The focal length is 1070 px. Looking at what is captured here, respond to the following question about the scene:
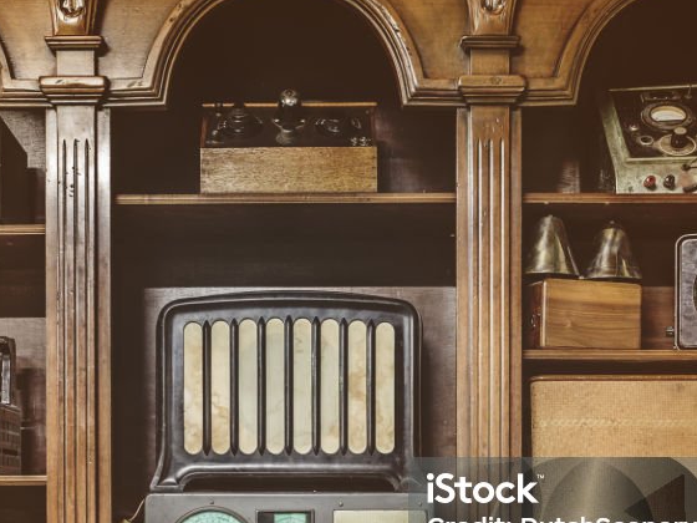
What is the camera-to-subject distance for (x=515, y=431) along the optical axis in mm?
2442

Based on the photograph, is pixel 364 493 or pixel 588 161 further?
pixel 588 161

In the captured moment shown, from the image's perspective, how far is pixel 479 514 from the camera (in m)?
2.42

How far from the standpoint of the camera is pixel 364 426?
2603 millimetres

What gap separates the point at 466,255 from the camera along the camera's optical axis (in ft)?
8.15

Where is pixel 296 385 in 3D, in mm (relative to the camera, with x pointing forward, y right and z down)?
(2606, -126, 302)

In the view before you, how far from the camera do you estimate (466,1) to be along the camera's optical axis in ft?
8.39

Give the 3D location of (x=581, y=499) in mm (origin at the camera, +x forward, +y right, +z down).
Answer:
(2486, 539, 552)

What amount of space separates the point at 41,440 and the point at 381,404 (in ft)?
3.23

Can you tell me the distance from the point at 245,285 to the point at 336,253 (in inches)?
10.5

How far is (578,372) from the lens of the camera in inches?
110

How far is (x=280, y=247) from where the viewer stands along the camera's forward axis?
9.82ft

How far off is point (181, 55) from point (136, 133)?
0.87ft

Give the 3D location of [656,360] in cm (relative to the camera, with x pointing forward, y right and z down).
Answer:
(259, 73, 24)

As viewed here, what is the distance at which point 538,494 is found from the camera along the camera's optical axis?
8.13 ft

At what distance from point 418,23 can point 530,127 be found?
2.05 feet

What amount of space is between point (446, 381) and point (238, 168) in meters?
0.86

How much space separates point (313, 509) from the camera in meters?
2.49

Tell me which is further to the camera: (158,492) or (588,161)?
(588,161)

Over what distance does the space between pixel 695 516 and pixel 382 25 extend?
1.34 metres
